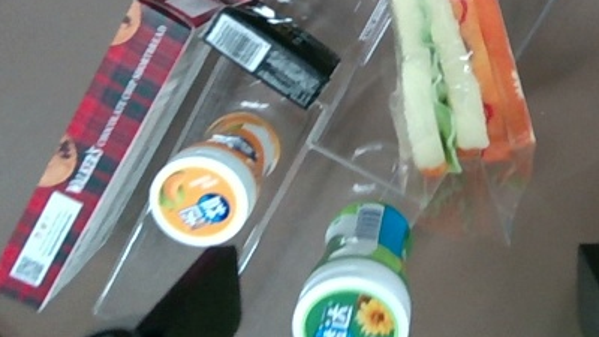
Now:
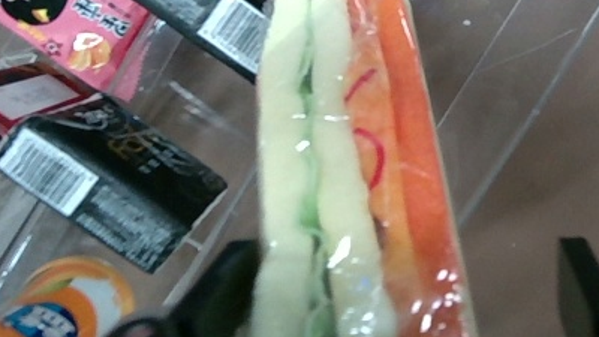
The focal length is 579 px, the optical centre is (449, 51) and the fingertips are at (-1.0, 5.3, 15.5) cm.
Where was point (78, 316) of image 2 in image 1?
[253, 144]
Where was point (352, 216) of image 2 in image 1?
[450, 37]
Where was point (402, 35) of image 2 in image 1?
out of view
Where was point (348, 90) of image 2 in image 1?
out of view
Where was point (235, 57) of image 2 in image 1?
out of view
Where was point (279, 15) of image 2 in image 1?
out of view
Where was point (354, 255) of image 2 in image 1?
[453, 56]
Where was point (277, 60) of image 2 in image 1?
out of view
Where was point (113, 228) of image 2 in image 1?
[281, 79]
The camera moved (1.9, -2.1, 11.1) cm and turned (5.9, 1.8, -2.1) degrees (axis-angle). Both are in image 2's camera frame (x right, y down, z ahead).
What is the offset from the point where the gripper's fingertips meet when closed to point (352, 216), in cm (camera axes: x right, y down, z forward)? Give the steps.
Match in image 1: (450, 37)
Lens distortion: small
Without the rotation = (450, 37) rotated by (-5.9, -1.8, 2.1) degrees = (431, 96)
Disparity in y = 96 - 216 = -120 px
Pixels from centre = 96 - 51 = 45 px
Depth = (focal length * move down - pixels from centre * move ahead) / disparity = (579 * (-2.1) - 45 * 11.1) / (-120) = (-1215.9 - 499.5) / (-120) = -1715.4 / (-120) = 14.3 cm
Right of the camera = (x - centre x) * depth / focal length = (352 - 449) * 14.3 / 579 = -2.4 cm
Down from the camera = (y - centre y) * depth / focal length = (216 - 51) * 14.3 / 579 = 4.1 cm
Offset = (right, down, depth) - fingertips = (-2.4, 4.1, 14.3) - (-1.0, 5.3, 15.5) = (-1.4, -1.2, -1.2) cm
Between the fingers? maybe
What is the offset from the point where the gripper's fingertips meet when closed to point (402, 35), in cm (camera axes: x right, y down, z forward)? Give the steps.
Match in image 1: out of view, so can't triangulate
Depth by eye ≈ 17.5 cm
Right of the camera = (x - centre x) * depth / focal length = (402 - 449) * 17.5 / 579 = -1.4 cm
Down from the camera = (y - centre y) * depth / focal length = (35 - 51) * 17.5 / 579 = -0.5 cm
Offset = (right, down, depth) - fingertips = (-1.4, -0.5, 17.5) - (-1.0, 5.3, 15.5) = (-0.4, -5.8, 2.0) cm
Between the fingers? no
